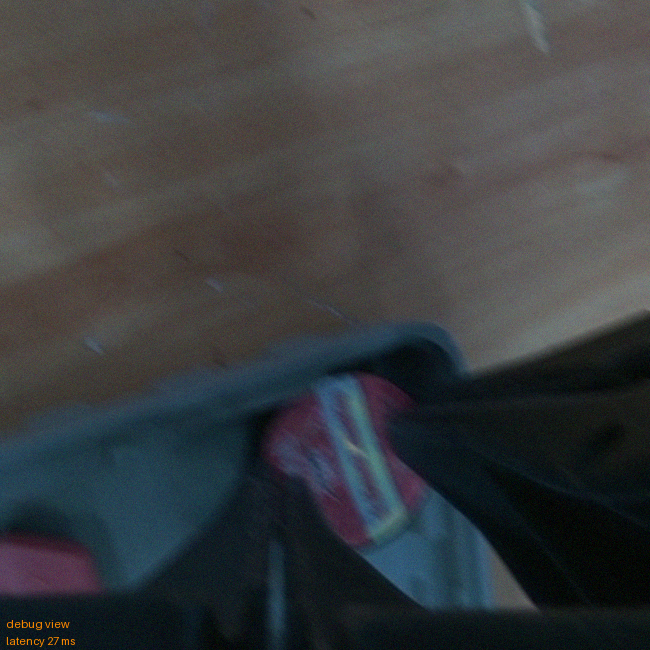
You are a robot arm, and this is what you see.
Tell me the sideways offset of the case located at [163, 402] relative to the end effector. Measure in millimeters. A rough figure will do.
22 millimetres to the left
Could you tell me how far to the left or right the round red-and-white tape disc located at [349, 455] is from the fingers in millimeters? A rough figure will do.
16 millimetres to the right
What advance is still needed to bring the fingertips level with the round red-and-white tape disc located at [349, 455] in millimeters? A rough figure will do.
9 millimetres
